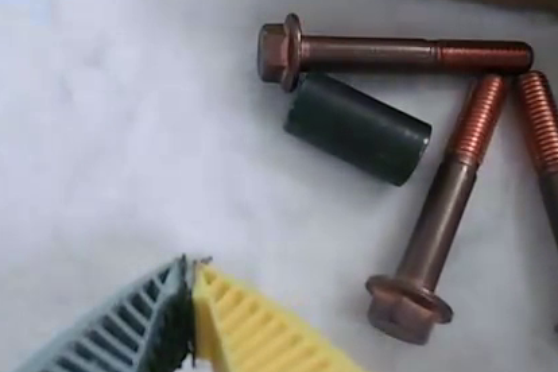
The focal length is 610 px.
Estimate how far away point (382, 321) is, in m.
0.143
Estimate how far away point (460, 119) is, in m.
0.165
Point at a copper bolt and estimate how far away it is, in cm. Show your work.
Location: (287, 53)
Edges: (258, 52), (531, 52)
Size in the image = 531 - 258 = 273 px
Physical size: about 7.6 cm
Distance = focal length * physical size / size in the image = 610 * 7.6 / 273 = 17.0 cm
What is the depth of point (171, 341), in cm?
11.3
